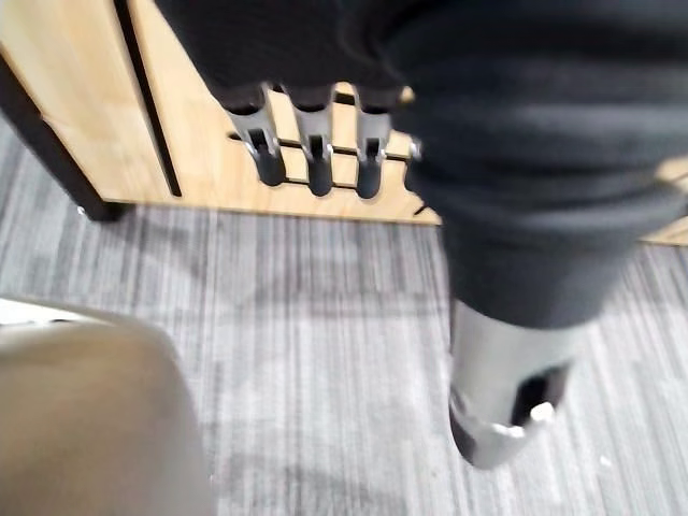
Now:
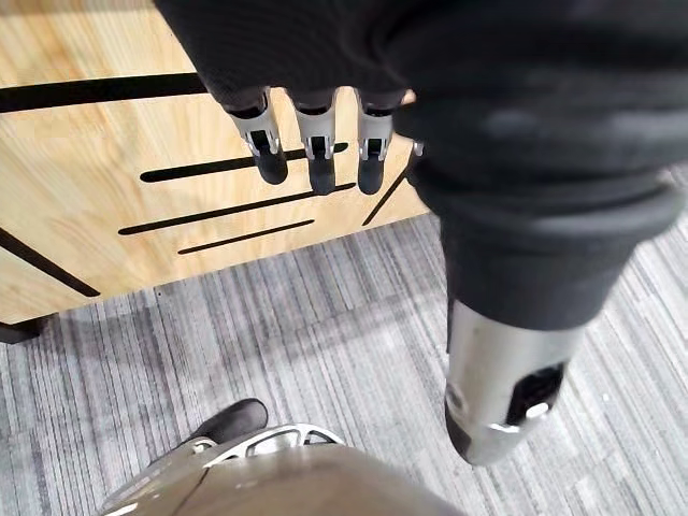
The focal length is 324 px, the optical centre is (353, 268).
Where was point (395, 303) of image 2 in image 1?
[420, 300]
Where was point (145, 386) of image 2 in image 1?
[186, 294]
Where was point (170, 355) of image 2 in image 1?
[214, 275]
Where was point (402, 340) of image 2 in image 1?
[418, 335]
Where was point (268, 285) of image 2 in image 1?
[312, 244]
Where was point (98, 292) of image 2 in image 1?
[180, 194]
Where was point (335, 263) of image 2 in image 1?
[376, 246]
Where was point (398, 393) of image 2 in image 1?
[400, 380]
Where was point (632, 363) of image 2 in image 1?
[639, 438]
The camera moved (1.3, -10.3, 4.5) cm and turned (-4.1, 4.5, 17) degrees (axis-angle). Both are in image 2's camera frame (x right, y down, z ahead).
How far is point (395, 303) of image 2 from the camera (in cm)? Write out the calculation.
In image 1: (420, 300)
Lens distortion: small
With the camera's turn undone = (420, 300) rotated by (4.1, -4.5, -17) degrees = (397, 260)
Parallax in y = 260 - 303 = -43 px
Pixels from centre = 260 - 268 = -8 px
Depth = (focal length × move down - pixels from centre × move ahead) / parallax = (324 × (-10.3) - (-8) × 4.5) / (-43) = (-3337.2 - (-36)) / (-43) = -3301.2 / (-43) = 76.8 cm
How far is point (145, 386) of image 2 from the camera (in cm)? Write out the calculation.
In image 1: (186, 294)
Lens distortion: small
With the camera's turn undone = (186, 294) rotated by (4.1, -4.5, -17) degrees = (167, 325)
Parallax in y = 325 - 386 = -61 px
Pixels from centre = 325 - 268 = 57 px
Depth = (focal length × move down - pixels from centre × move ahead) / parallax = (324 × (-10.3) - 57 × 4.5) / (-61) = (-3337.2 - 256.5) / (-61) = -3593.7 / (-61) = 58.9 cm
